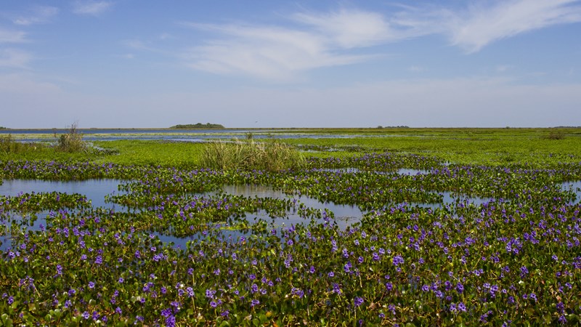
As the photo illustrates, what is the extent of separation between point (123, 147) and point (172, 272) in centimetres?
3708

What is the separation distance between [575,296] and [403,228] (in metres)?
4.13

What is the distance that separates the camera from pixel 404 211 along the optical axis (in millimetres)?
11164

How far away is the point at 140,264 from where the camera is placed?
7039mm

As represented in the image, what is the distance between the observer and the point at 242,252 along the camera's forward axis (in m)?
7.74

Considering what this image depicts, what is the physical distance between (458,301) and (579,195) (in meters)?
11.8

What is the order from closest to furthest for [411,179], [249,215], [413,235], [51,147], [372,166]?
[413,235] → [249,215] → [411,179] → [372,166] → [51,147]

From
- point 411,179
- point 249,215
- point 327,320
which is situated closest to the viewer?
point 327,320

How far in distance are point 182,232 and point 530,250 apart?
6994 millimetres

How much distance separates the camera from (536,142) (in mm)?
44062

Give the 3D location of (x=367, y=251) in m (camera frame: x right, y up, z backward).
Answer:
(1.30, -1.48, -7.22)

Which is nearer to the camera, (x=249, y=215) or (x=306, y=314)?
(x=306, y=314)

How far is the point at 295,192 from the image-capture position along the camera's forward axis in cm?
1521

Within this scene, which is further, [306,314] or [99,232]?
[99,232]

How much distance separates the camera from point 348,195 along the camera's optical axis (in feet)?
45.8

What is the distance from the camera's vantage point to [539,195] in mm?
13594

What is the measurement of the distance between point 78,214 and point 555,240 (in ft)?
35.1

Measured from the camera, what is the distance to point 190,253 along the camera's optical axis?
760 centimetres

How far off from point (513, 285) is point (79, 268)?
6.44 m

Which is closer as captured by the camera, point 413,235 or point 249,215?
point 413,235

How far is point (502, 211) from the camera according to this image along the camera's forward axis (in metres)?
10.8

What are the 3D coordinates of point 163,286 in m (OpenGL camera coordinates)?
(-1.75, -1.69, -5.86)

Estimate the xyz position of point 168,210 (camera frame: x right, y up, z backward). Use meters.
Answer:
(-3.12, -1.20, -10.92)
